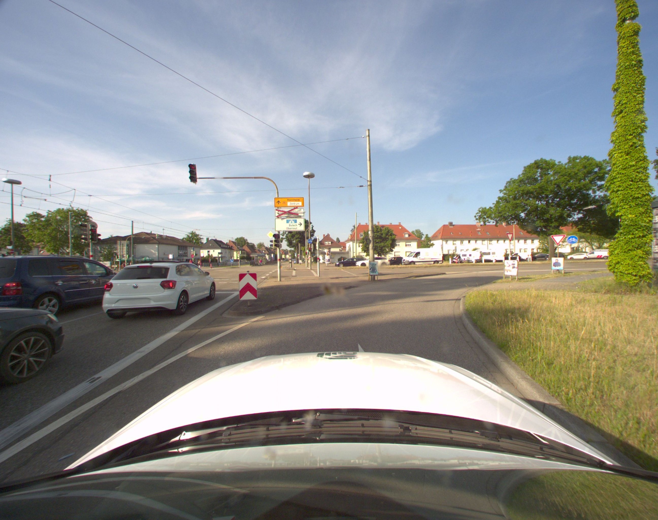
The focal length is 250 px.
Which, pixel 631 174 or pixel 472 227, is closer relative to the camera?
pixel 631 174

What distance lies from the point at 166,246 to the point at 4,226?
2888cm

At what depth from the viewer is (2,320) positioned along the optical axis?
2.85 metres

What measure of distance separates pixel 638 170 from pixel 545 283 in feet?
20.8

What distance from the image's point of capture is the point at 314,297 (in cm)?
959

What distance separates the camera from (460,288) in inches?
479

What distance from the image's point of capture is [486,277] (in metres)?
17.7

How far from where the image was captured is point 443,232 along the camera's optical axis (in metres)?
76.2

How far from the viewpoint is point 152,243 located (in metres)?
66.3

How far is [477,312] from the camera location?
5.80 m

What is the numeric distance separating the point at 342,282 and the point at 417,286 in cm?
439

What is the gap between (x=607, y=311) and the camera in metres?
5.63

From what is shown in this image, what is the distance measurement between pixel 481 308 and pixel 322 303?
181 inches

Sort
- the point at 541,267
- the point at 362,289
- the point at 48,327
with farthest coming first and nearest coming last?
1. the point at 541,267
2. the point at 362,289
3. the point at 48,327

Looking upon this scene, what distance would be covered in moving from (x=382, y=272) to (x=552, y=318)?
18.6 metres

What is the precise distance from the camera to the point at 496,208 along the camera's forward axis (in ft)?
116

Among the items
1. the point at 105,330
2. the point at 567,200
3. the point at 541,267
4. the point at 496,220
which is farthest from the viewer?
the point at 496,220

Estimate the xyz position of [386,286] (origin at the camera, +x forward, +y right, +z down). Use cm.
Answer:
(1287, 278, 146)

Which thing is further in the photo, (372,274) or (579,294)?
(372,274)

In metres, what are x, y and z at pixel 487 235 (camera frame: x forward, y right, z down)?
(76.67, 47.75, -7.16)

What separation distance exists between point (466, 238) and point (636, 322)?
3081 inches

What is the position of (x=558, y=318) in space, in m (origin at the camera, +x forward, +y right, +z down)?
(4.91, 4.48, 1.18)

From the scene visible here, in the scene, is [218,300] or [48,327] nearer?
[48,327]
